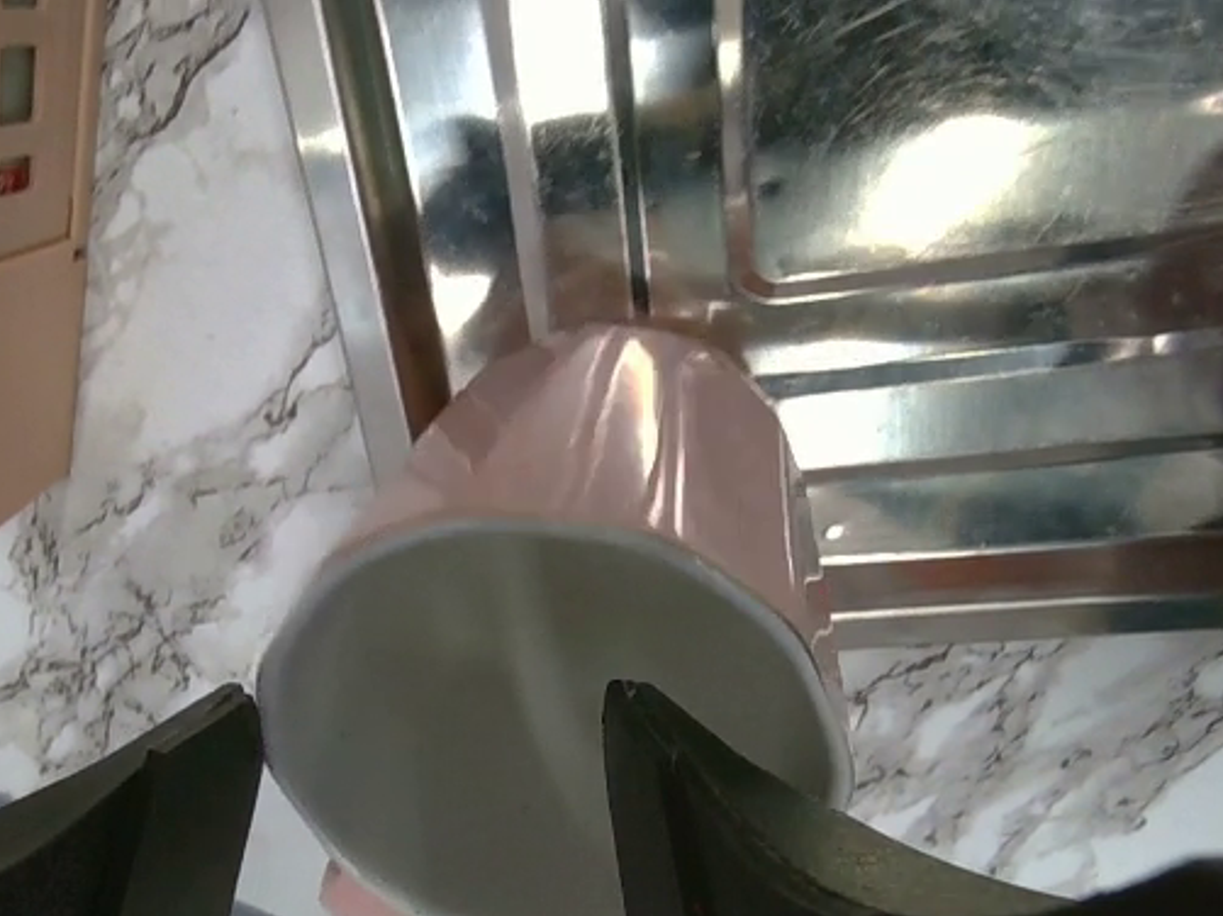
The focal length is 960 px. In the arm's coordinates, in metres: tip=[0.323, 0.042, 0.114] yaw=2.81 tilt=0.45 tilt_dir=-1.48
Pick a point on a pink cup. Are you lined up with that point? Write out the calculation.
Pink cup: at (615, 451)
Spot straight below the gripper: (446, 665)
Offset right in the image ≈ 0.025 m
Offset up in the image ≈ 0.040 m
Image right, in the arm's axes = (cos(yaw), sin(yaw)) = (cos(2.81), sin(2.81)) = (-0.946, 0.326)
Image up, in the arm's axes = (-sin(yaw), cos(yaw)) = (-0.326, -0.946)
Move = offset right * image right + offset up * image up = 0.025 * (-0.946, 0.326) + 0.040 * (-0.326, -0.946) = (-0.037, -0.030) m
Goal = tip + move = (0.323, 0.042) + (-0.037, -0.030) = (0.286, 0.012) m
Distance to move = sqrt((-0.037)^2 + (-0.030)^2) = 0.048 m
Lined up (within 0.02 m)? 0.048 >= 0.02, so no
